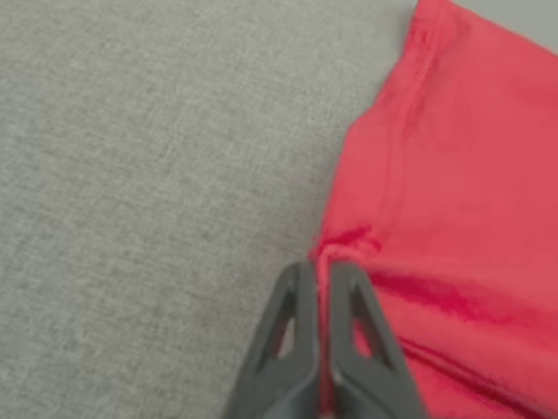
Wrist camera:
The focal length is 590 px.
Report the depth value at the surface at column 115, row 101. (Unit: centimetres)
21.6

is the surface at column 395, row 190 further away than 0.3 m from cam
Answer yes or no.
no

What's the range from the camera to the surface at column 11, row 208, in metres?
0.174

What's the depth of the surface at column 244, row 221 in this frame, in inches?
7.4

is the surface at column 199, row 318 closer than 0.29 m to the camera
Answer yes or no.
yes

